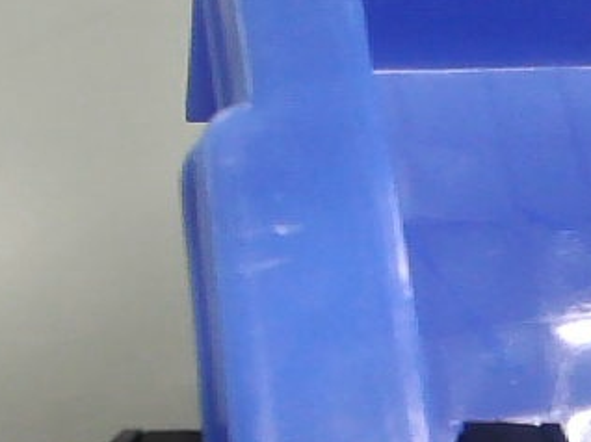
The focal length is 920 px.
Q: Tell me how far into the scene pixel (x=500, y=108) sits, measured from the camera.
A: 320 millimeters
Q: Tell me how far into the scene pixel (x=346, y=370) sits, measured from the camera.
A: 88 millimeters
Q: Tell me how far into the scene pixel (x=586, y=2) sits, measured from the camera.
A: 283 millimeters
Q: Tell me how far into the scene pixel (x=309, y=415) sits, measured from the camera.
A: 86 millimeters
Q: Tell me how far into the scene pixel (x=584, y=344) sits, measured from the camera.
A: 284 millimeters
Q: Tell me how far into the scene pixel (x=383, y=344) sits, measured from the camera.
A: 90 millimeters
